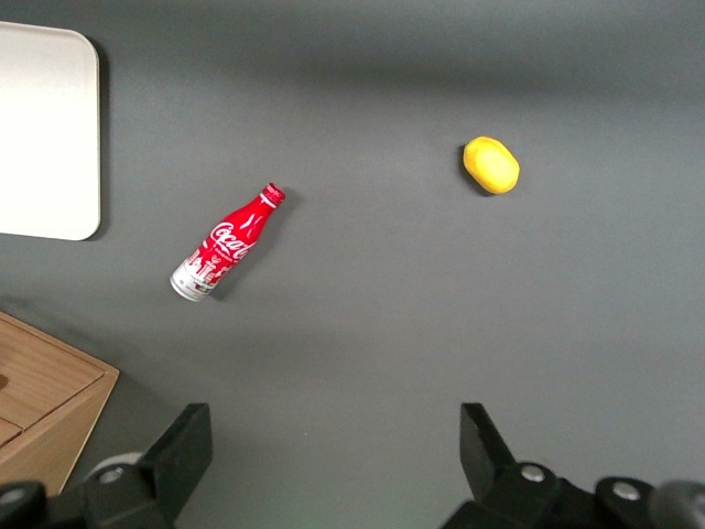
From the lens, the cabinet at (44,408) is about 506 mm away.
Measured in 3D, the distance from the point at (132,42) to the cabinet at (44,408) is 471 mm.
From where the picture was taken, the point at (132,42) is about 545 mm away.
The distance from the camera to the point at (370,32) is 546 mm.
